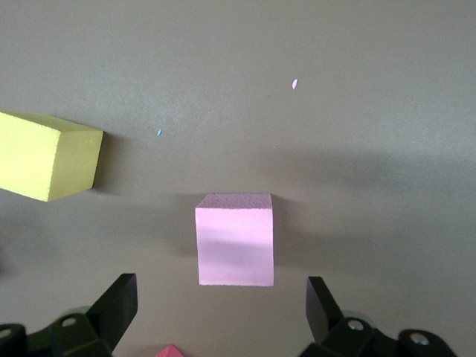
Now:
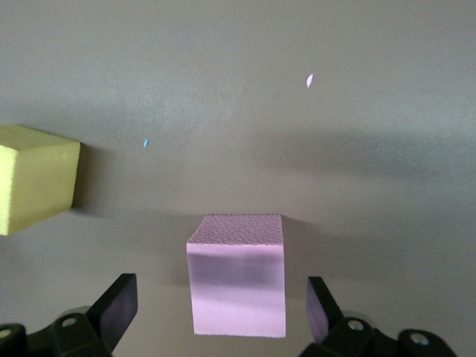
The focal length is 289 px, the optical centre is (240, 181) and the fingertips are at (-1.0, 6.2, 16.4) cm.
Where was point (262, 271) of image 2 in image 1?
[255, 231]
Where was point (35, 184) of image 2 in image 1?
[69, 162]
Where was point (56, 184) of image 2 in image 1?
[83, 165]
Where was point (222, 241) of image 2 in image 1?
[223, 207]
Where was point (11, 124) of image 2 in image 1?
[45, 114]
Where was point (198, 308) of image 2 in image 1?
[203, 262]
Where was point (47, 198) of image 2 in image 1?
[76, 176]
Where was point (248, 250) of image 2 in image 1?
[245, 213]
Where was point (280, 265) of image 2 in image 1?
[269, 227]
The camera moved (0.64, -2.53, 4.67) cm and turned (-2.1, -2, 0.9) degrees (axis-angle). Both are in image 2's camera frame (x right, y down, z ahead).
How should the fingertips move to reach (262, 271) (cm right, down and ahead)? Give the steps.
Same point in image 1: (255, 231)
Lens distortion: small
Without the rotation = (255, 231) rotated by (2.1, 2, -0.9) degrees = (266, 220)
Parallax in y = 220 - 271 = -51 px
Pixels from centre = 220 - 181 = 39 px
Depth = (focal length * move down - pixels from centre * move ahead) / parallax = (289 * (-2.53) - 39 * 4.67) / (-51) = (-731.17 - 182.13) / (-51) = -913.3 / (-51) = 17.9 cm
Right of the camera = (x - centre x) * depth / focal length = (262 - 240) * 17.9 / 289 = 1.4 cm
Down from the camera = (y - centre y) * depth / focal length = (271 - 181) * 17.9 / 289 = 5.6 cm
Offset = (right, down, depth) - fingertips = (1.4, 5.6, 17.9) - (-1.0, 6.2, 16.4) = (2.4, -0.6, 1.5) cm
Between the fingers? no
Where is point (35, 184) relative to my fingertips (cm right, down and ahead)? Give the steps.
Same point in image 1: (69, 162)
Lens distortion: small
Without the rotation = (69, 162) rotated by (2.1, 2, -0.9) degrees = (82, 154)
Parallax in x = 82 - 35 = 47 px
Pixels from centre = 82 - 240 = -158 px
Depth = (focal length * move right - pixels from centre * move ahead) / parallax = (289 * 0.64 - (-158) * 4.67) / 47 = (184.96 - (-737.86)) / 47 = 922.82 / 47 = 19.6 cm
Right of the camera: about -14.1 cm
Down from the camera: about 0.2 cm
Offset = (right, down, depth) - fingertips = (-14.1, 0.2, 19.6) - (-1.0, 6.2, 16.4) = (-13.1, -6.0, 3.2) cm
Between the fingers? no
